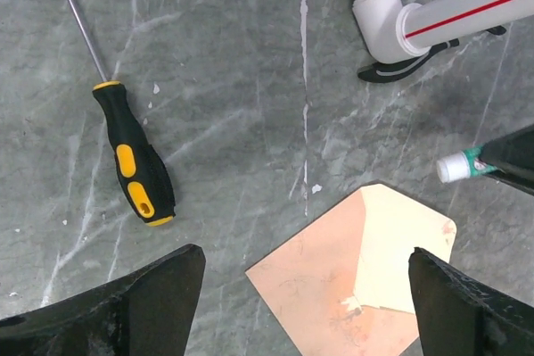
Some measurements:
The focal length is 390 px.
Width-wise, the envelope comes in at 177 mm.
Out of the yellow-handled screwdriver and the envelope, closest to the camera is the yellow-handled screwdriver.
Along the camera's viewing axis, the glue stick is 261 mm out.
